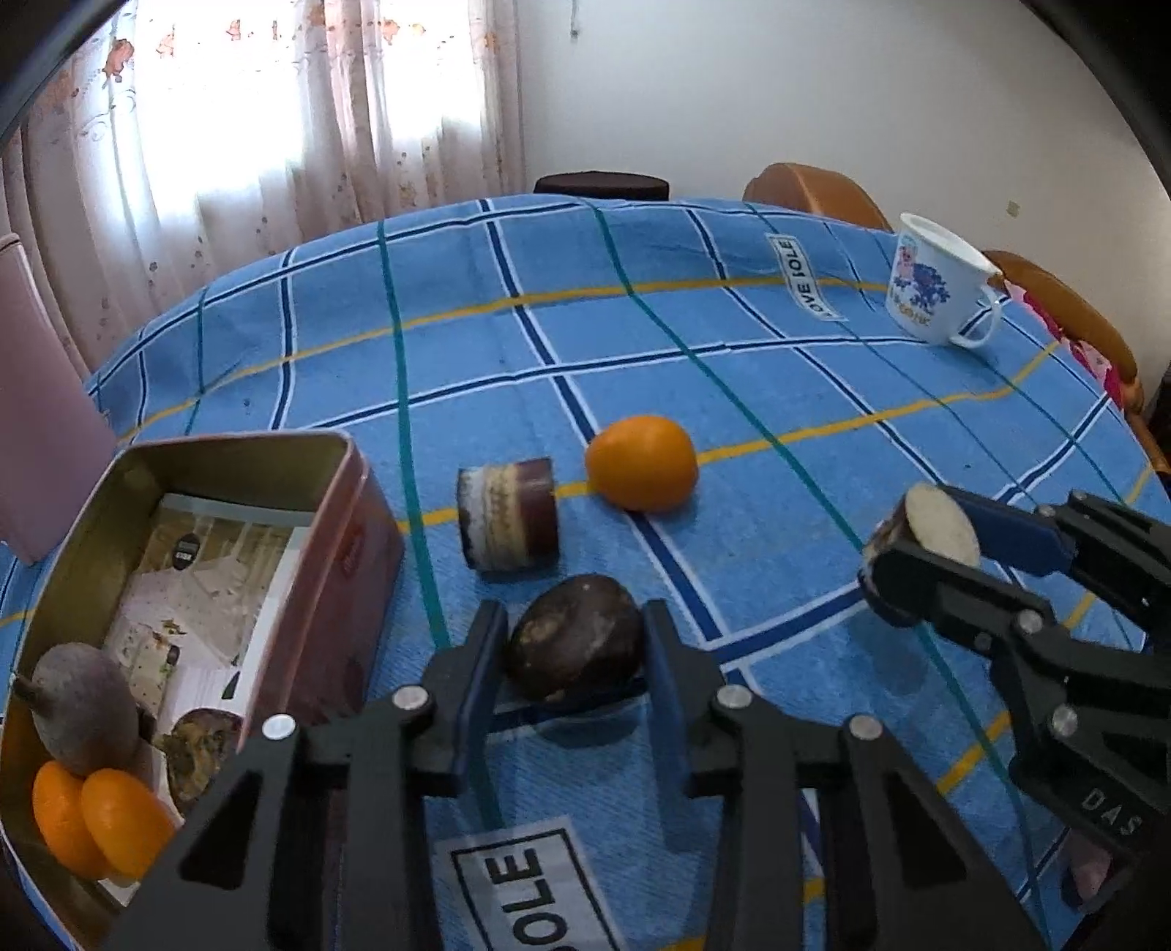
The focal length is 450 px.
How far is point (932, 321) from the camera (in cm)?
26.8
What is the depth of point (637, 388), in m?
0.21
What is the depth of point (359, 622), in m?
0.12
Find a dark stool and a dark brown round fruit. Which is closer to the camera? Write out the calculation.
Dark stool: pixel (571, 183), depth ≈ 157.1 cm
Dark brown round fruit: pixel (575, 645), depth ≈ 9.9 cm
Depths: 9.9 < 157.1
Closer: dark brown round fruit
